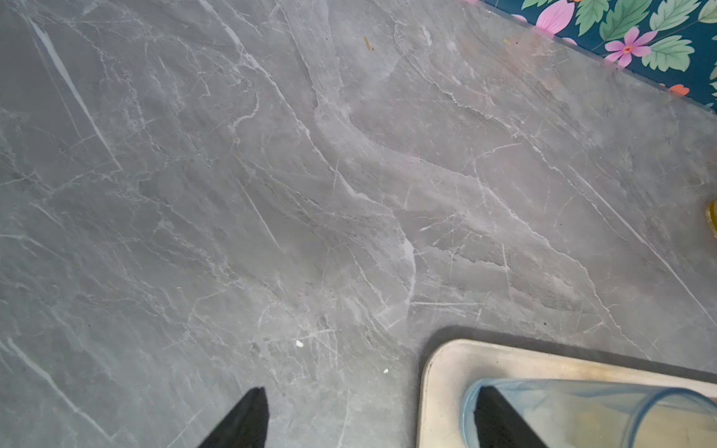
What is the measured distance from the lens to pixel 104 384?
0.677ft

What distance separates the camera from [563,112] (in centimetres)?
37.4

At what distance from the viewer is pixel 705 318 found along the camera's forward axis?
1.104 ft

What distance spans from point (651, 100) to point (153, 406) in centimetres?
64.9

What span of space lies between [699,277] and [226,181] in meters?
0.530

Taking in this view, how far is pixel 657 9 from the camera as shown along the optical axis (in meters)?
0.385

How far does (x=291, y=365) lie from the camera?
0.232 m

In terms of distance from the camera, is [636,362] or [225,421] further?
[636,362]

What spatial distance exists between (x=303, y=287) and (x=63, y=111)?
21.4 centimetres

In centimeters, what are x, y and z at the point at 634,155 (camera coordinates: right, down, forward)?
(35.5, -8.2, 38.3)

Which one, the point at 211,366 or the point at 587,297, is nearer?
the point at 211,366

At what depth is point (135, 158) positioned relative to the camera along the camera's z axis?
24.8 centimetres

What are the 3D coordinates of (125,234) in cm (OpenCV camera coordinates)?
(-16.3, 0.7, 23.2)

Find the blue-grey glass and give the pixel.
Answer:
(577, 427)

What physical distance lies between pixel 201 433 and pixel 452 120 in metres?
0.328

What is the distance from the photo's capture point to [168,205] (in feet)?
0.800

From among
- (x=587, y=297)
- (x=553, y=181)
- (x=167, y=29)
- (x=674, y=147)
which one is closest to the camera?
(x=167, y=29)

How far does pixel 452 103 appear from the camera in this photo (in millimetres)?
335
